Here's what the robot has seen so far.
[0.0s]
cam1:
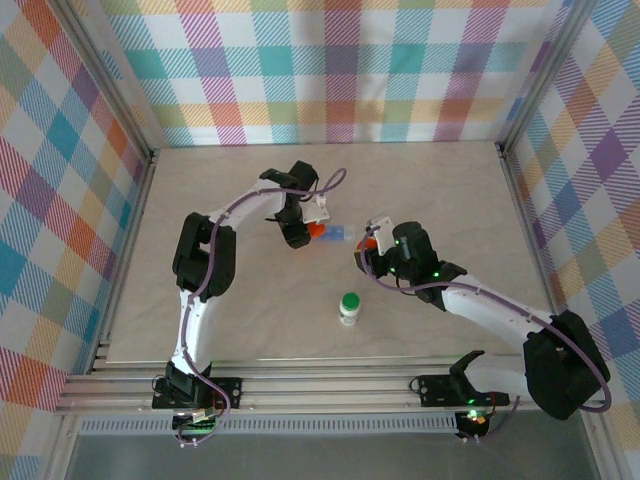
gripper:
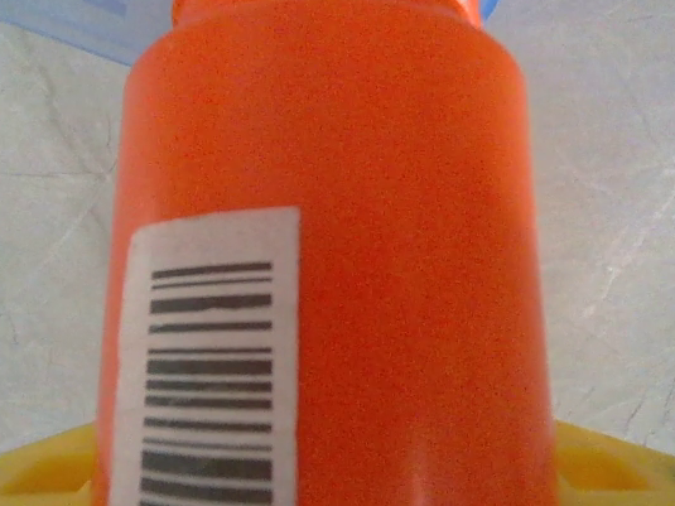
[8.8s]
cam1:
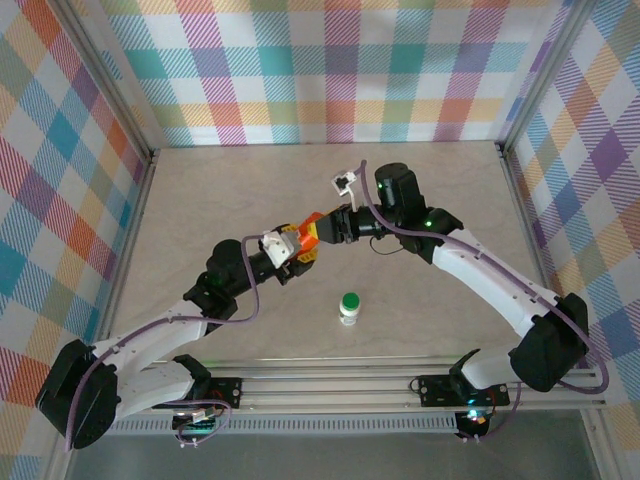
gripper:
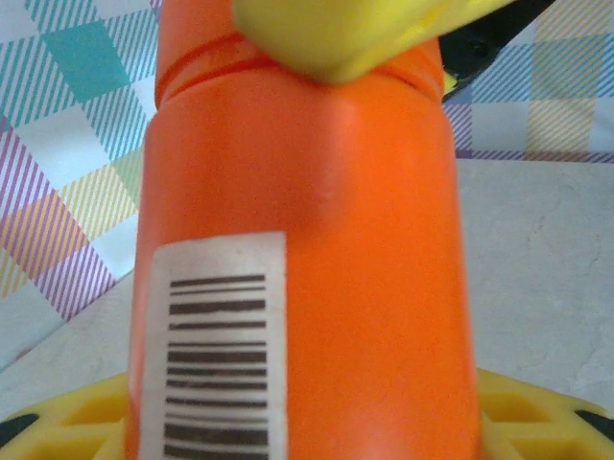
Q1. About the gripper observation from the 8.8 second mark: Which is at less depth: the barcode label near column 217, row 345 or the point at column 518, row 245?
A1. barcode label near column 217, row 345

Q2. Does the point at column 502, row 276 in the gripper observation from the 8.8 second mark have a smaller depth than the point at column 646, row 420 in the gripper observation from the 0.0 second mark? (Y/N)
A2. N

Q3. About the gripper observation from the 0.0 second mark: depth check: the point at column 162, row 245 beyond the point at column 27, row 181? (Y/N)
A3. N

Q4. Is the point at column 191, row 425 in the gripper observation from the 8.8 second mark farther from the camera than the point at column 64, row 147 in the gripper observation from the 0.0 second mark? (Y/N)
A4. N

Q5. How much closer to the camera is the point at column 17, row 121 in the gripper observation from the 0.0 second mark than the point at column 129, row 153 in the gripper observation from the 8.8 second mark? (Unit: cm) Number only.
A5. 46.6

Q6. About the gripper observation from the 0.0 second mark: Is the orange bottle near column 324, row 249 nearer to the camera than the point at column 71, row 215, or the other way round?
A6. orange bottle near column 324, row 249

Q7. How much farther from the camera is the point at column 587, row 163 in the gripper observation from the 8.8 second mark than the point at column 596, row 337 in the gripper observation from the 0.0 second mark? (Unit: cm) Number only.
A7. 42.4

